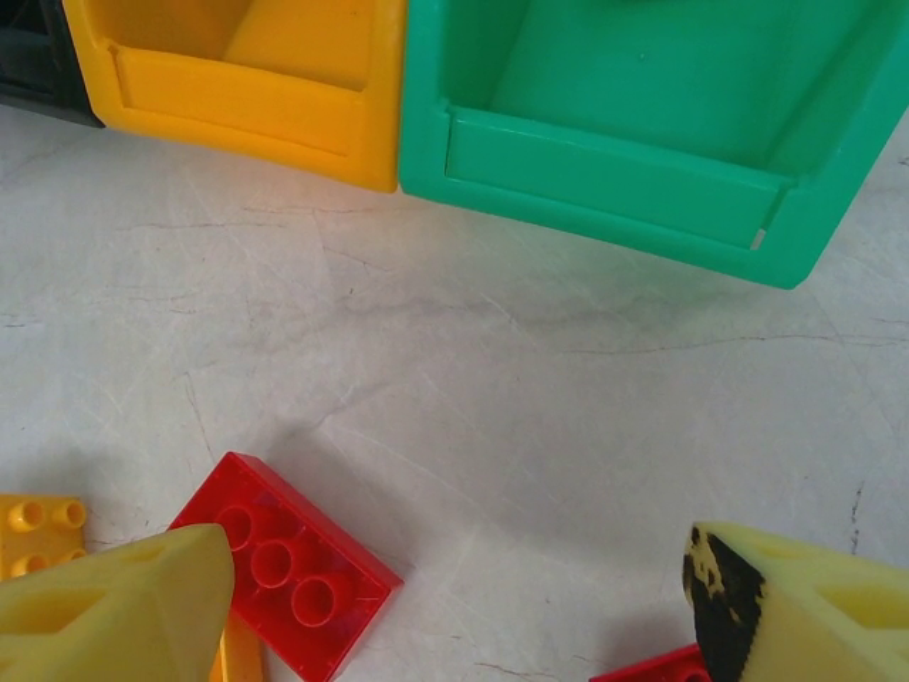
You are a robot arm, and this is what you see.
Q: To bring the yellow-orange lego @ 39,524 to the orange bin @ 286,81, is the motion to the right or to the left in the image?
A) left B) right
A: B) right
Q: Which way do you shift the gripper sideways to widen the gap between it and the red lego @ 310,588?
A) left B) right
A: B) right
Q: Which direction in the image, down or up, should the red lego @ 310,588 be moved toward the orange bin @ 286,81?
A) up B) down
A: A) up
